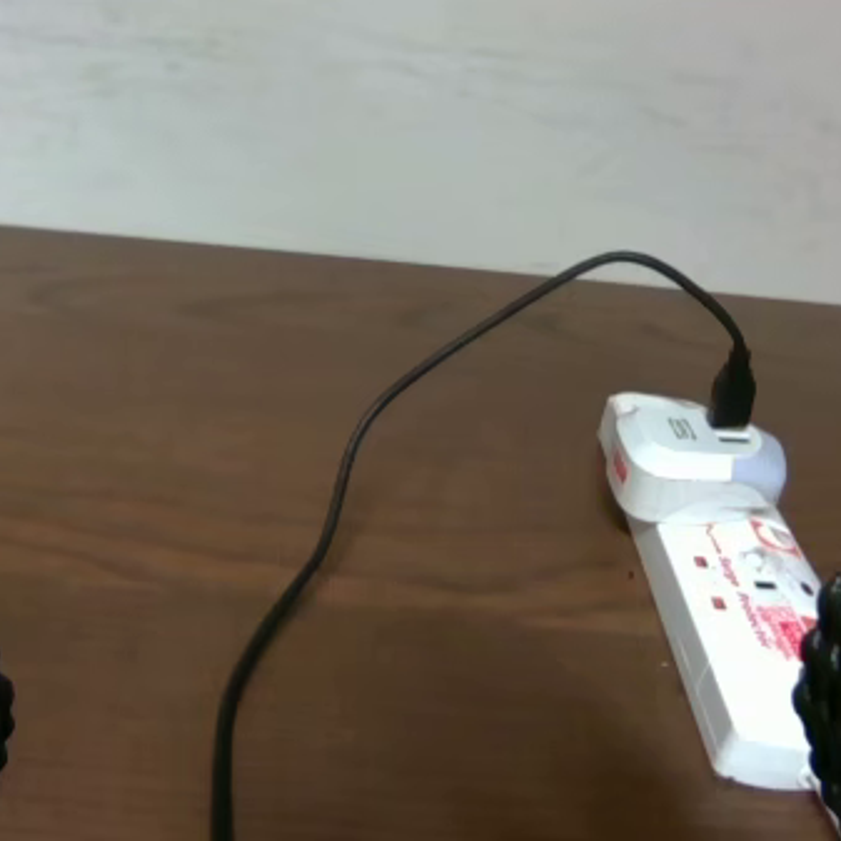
Measured against the claw, the black plug lies right.
The TCP must translate sideways to align with the white adapter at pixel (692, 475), by 12.3 cm right.
In the pointing direction, the distance still to close between the jaws and the white adapter is 21.6 cm.
Measured along the approach axis, the fingertips are short of the black plug by 23.9 cm.
